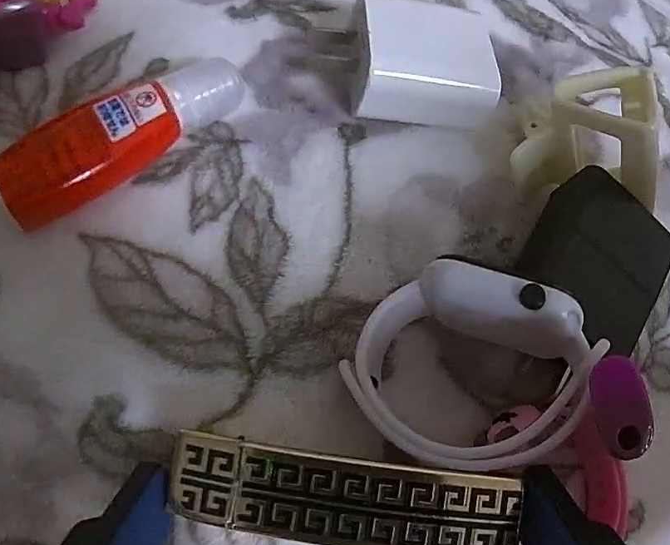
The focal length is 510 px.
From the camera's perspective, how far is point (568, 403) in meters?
0.10

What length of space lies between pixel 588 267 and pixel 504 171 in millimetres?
49

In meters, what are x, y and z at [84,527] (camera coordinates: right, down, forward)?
(-0.047, 0.046, 0.078)

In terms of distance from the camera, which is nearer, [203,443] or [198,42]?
[203,443]

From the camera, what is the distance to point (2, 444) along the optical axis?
0.10 m

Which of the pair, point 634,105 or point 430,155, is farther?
point 430,155

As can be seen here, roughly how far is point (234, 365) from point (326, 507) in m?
0.04

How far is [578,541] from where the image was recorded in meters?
0.07

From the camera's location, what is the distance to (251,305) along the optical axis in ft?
0.43

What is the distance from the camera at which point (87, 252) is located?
126 mm

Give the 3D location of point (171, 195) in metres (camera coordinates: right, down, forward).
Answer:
(-0.045, -0.022, 0.137)

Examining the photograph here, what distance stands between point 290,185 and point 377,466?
0.267 ft

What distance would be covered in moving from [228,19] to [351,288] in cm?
10.5

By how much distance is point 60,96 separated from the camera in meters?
0.14

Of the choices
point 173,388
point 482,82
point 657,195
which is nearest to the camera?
point 173,388

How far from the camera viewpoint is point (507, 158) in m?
0.17

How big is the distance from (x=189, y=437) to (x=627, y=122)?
13.7 centimetres

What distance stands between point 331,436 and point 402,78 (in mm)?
100

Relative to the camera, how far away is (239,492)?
10.1 cm

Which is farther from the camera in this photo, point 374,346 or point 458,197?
point 458,197

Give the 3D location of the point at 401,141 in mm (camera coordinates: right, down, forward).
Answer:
(21, -42, 159)

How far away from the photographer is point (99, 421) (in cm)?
11.4

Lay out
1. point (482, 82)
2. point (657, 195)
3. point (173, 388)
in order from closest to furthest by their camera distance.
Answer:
point (173, 388) < point (482, 82) < point (657, 195)
